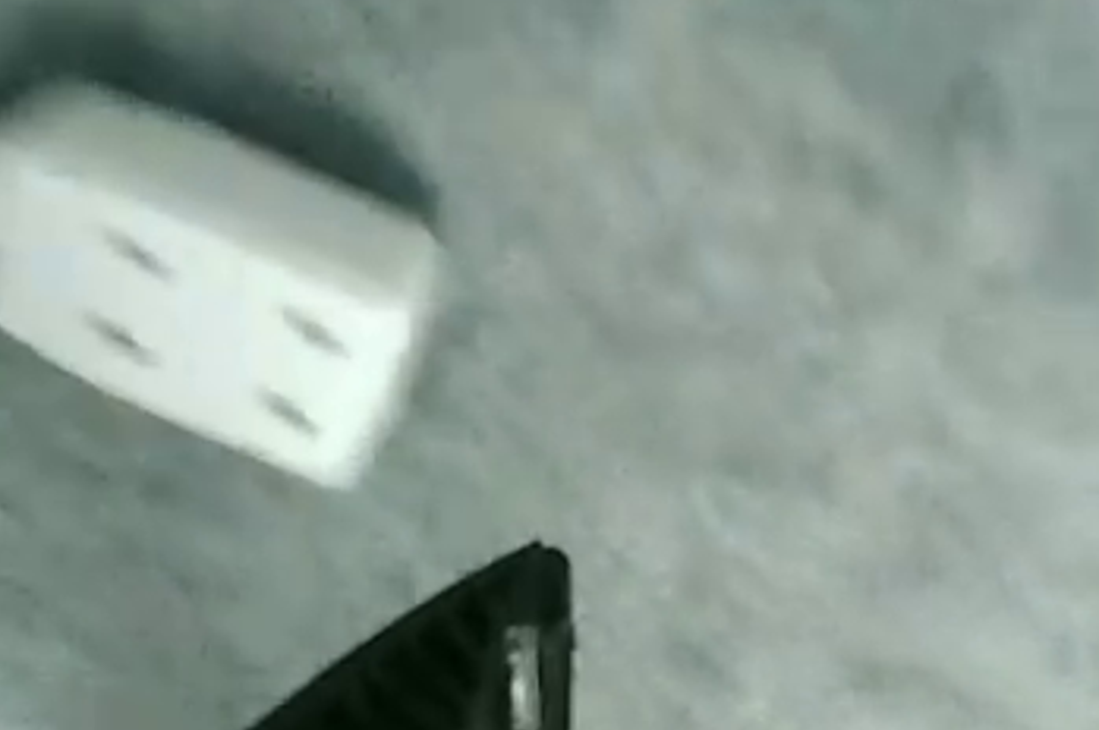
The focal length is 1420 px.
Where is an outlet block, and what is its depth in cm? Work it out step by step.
Pixel: (196, 281)
Opposite edges: (116, 399), (231, 136)
Apparent span = √((231 − 116)² + (399 − 136)²) = 287 px
Actual span ≈ 3.6 cm
Distance = focal length × actual span ÷ apparent span = 1420 × 3.6 ÷ 287 = 17.8 cm
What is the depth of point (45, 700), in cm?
21.8
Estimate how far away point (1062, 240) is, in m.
0.18
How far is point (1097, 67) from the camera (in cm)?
16.9
